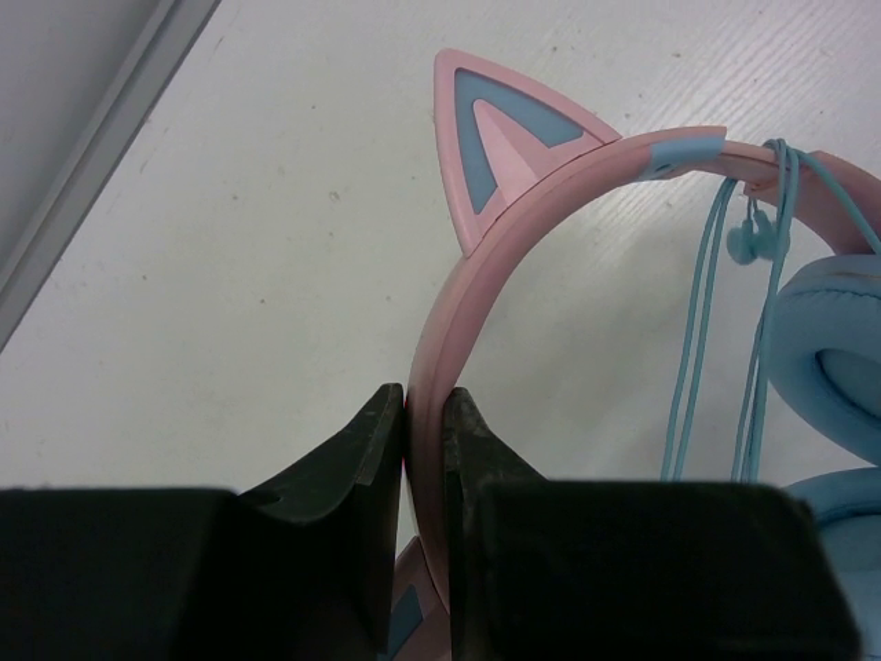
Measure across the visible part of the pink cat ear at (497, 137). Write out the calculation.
Real size ≈ 4.0 cm
Edges: (436, 58), (534, 184)
Apparent size = √((534 − 436)² + (184 − 58)²) = 160 px
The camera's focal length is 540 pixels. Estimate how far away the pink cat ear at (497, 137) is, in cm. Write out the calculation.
Depth = focal length × real size ÷ apparent size = 540 × 4.0 ÷ 160 = 13.5 cm
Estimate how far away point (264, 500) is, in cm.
7.2
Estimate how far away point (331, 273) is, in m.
0.39
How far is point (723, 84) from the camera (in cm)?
31.9
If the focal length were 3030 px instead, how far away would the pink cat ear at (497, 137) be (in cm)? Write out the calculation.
Depth = focal length × real size ÷ apparent size = 3030 × 4.0 ÷ 160 = 75.8 cm
